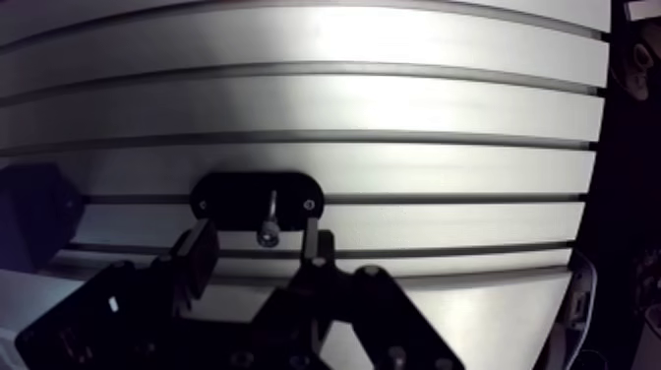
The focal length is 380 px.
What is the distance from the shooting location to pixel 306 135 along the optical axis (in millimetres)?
278

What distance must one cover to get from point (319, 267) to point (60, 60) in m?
0.280

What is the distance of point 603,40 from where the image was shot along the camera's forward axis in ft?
0.805

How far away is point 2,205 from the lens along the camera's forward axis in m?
0.214

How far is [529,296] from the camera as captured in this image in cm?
31.8

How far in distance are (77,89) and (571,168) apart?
43.3 cm

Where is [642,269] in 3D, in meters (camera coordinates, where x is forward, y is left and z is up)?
(1.385, -1.604, -0.374)

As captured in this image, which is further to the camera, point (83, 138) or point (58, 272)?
point (58, 272)

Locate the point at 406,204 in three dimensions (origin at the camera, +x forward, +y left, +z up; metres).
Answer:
(0.295, -0.063, -0.007)

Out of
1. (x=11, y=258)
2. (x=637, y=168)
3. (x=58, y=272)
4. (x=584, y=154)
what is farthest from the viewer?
(x=637, y=168)

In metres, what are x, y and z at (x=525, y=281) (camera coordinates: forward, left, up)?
(0.313, -0.187, -0.081)

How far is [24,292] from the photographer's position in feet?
1.048

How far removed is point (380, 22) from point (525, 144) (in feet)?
0.508

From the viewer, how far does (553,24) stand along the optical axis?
0.800 ft

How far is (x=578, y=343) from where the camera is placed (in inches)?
12.85

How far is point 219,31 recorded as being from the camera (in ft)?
0.792

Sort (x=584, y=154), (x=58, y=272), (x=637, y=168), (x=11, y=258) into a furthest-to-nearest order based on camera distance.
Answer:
(x=637, y=168) → (x=58, y=272) → (x=584, y=154) → (x=11, y=258)

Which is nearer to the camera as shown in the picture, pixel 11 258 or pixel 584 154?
pixel 11 258

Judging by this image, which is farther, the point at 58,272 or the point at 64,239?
the point at 58,272

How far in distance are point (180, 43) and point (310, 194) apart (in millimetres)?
148

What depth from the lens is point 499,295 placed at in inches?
12.46

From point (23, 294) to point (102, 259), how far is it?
14.5 cm

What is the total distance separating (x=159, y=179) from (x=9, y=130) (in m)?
0.176
